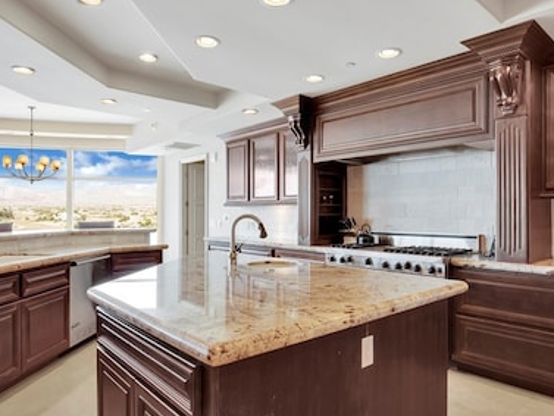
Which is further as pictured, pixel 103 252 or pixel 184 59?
pixel 103 252

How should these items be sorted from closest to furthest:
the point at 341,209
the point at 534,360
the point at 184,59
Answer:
1. the point at 534,360
2. the point at 184,59
3. the point at 341,209

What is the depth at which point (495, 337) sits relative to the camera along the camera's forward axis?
9.20 ft

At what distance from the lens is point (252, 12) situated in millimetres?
2362

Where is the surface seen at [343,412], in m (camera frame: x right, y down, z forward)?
(0.23, 0.73, 1.39)

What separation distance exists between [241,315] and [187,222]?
21.0ft

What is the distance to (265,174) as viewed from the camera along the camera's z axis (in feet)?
16.7

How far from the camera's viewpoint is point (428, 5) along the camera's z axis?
7.45ft

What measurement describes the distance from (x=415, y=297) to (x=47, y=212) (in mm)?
8289

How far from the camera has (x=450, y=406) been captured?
2.50 m

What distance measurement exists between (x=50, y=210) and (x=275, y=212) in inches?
206

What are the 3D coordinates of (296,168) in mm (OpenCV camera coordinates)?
(220, -456, 4641)

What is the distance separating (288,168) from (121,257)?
2.12 metres

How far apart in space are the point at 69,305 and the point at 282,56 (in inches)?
107

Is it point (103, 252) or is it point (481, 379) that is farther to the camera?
point (103, 252)

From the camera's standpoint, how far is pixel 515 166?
2742mm

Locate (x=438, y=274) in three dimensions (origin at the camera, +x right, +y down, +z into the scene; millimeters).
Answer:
(1199, 496, 2940)

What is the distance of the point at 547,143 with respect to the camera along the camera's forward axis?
2791 millimetres

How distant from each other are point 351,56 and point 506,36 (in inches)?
40.0

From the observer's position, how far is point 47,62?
3.32 meters

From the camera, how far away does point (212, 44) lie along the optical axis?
9.25 feet

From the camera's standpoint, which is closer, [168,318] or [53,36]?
[168,318]

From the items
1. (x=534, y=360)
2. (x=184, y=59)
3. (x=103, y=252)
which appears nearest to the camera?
(x=534, y=360)
